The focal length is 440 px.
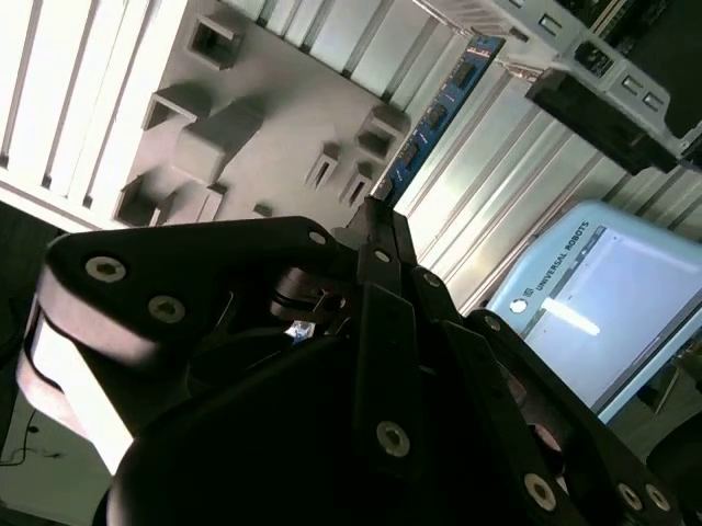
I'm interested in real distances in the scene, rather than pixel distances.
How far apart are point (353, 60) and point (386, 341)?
335mm

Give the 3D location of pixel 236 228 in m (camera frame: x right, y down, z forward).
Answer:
(-0.026, -0.007, 0.101)

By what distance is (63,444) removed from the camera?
5.396 ft

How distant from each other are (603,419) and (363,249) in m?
0.56

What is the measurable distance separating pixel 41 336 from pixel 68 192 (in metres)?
0.42

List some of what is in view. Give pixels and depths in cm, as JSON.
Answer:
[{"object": "ram", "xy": [439, 110], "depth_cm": 17.2}]

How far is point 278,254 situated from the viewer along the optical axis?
0.10 metres

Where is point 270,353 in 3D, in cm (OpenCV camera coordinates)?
(-1.8, 2.2, 10.0)

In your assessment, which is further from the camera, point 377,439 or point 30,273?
point 30,273

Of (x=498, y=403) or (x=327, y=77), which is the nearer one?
(x=498, y=403)

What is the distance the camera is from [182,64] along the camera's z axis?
360mm

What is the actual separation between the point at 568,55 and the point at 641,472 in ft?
0.62

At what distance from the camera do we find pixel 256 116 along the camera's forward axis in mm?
379

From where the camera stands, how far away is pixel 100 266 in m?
0.07

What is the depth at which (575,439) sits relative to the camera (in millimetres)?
95

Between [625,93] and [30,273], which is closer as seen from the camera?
[625,93]

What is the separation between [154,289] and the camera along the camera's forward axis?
74 millimetres

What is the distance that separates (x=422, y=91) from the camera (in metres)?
0.38
